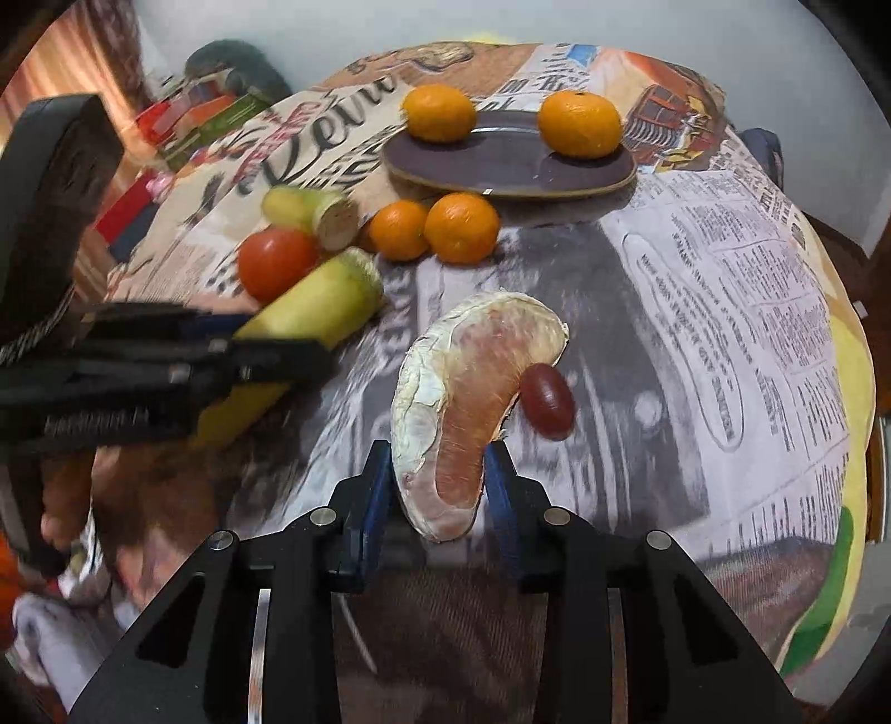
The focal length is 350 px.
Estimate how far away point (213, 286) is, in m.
0.204
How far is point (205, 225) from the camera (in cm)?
25.8
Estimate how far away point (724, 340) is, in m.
0.123
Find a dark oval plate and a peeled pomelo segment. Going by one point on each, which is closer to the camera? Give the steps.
Dark oval plate: pixel (505, 157), depth: about 22.8 cm
Peeled pomelo segment: pixel (459, 375), depth: about 12.1 cm
Depths: 12.1 < 22.8
Closer to the camera: peeled pomelo segment
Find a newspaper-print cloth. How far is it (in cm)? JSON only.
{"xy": [716, 365], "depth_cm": 11.9}
